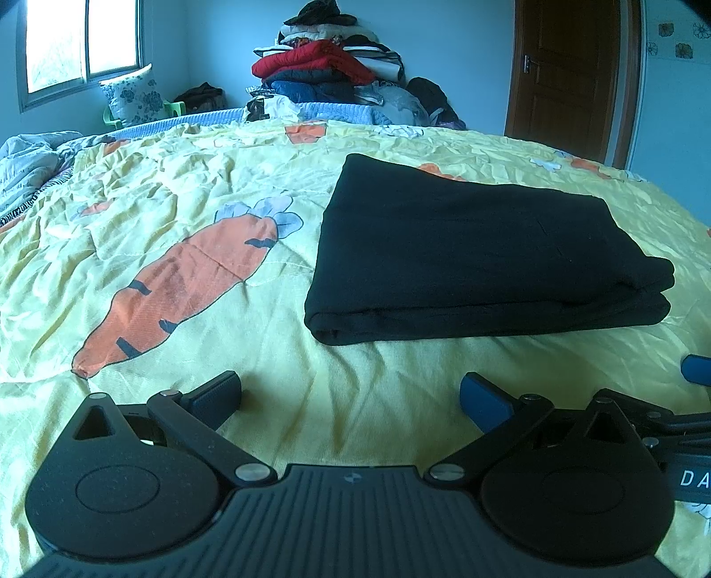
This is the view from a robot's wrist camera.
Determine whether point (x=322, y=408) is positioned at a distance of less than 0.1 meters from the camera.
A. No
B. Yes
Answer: A.
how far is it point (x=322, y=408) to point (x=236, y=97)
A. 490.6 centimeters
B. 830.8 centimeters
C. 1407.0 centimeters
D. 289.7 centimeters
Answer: D.
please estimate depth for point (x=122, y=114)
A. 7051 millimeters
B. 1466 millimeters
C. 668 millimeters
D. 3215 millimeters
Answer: B.
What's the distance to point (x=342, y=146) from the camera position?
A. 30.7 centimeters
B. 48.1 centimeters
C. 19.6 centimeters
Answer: B.
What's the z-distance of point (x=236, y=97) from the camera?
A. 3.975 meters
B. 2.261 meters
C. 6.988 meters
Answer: B.
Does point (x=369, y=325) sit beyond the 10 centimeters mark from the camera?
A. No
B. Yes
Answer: B.
